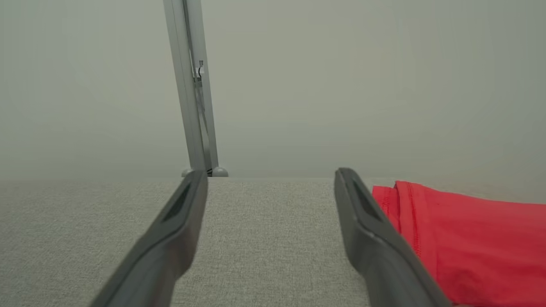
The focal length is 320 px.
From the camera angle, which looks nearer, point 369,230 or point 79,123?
point 369,230

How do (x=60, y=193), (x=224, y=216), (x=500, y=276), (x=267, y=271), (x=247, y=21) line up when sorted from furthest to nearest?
(x=247, y=21)
(x=60, y=193)
(x=224, y=216)
(x=267, y=271)
(x=500, y=276)

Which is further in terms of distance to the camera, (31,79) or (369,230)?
(31,79)

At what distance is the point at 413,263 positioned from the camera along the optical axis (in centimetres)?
7.2

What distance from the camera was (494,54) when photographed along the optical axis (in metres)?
0.622

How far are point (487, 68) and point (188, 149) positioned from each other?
676 mm

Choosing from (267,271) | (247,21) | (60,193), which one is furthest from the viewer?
(247,21)

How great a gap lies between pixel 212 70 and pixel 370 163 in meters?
0.424

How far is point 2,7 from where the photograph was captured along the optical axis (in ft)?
2.253

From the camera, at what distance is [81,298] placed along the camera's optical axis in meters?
0.268

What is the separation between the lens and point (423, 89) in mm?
668

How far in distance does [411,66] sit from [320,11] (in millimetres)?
218

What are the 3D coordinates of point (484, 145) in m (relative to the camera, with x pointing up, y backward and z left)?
(0.019, -0.698, -0.464)

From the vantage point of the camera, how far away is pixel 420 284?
66mm

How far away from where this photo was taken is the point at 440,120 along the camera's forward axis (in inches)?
27.15

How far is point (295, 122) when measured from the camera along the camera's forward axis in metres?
0.735

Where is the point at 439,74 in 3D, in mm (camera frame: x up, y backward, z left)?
(162, -652, -342)

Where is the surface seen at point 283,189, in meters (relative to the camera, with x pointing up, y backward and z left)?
(-0.050, -0.451, -0.015)

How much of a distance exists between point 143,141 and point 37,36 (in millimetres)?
333

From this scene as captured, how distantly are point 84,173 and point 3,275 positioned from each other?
1.948 ft

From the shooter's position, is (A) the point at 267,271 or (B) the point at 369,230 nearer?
(B) the point at 369,230

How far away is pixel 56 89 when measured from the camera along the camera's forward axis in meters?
0.754

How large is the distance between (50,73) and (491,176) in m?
1.058
